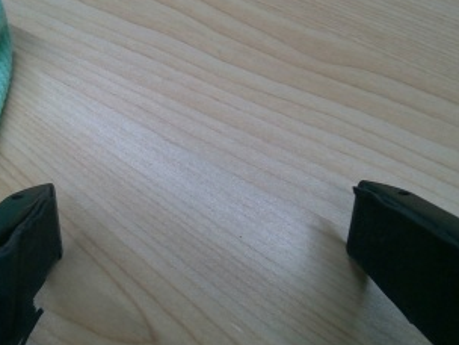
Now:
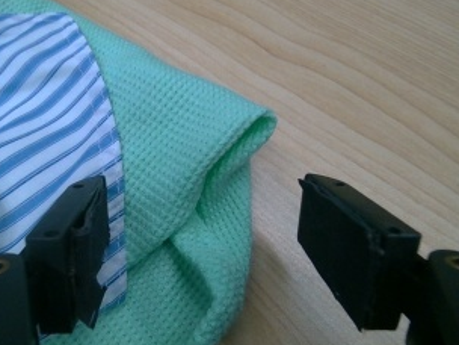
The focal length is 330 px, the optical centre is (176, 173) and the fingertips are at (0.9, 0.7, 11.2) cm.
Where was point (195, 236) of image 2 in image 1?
out of view
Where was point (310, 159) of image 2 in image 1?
[78, 49]
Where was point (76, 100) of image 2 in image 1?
out of view
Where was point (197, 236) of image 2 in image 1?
out of view
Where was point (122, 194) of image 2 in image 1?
out of view
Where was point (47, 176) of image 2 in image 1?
out of view
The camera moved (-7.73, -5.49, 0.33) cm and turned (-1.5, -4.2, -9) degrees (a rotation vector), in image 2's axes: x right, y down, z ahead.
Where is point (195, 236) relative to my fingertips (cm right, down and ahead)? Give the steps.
In image 1: out of view, so can't triangulate
Depth by eye ≈ 11.0 cm
Right of the camera = (x - centre x) × depth / focal length = (195 - 176) × 11.0 / 330 = 0.6 cm
Down from the camera = (y - centre y) × depth / focal length = (236 - 173) × 11.0 / 330 = 2.1 cm
From the fingertips = (right, down, depth) - fingertips = (0.6, 2.1, 11.0) - (0.9, 0.7, 11.2) = (-0.3, 1.4, -0.2) cm
Between the fingers? maybe
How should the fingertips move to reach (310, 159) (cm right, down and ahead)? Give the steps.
In image 1: (78, 49)
Lens distortion: small
Corrected for the turn = (78, 49) rotated by (1.5, 4.2, 9) degrees = (124, 29)
Disparity in x = 124 - 310 = -186 px
Pixels from centre = 124 - 176 = -52 px
Depth = (focal length × move right - pixels from centre × move ahead) / disparity = (330 × (-7.73) - (-52) × 0.33) / (-186) = (-2550.9 - (-17.16)) / (-186) = -2533.74 / (-186) = 13.6 cm
Right of the camera = (x - centre x) × depth / focal length = (310 - 176) × 13.6 / 330 = 5.5 cm
Down from the camera = (y - centre y) × depth / focal length = (159 - 173) × 13.6 / 330 = -0.6 cm
From the fingertips = (right, down, depth) - fingertips = (5.5, -0.6, 13.6) - (0.9, 0.7, 11.2) = (4.6, -1.3, 2.4) cm
Between the fingers? no
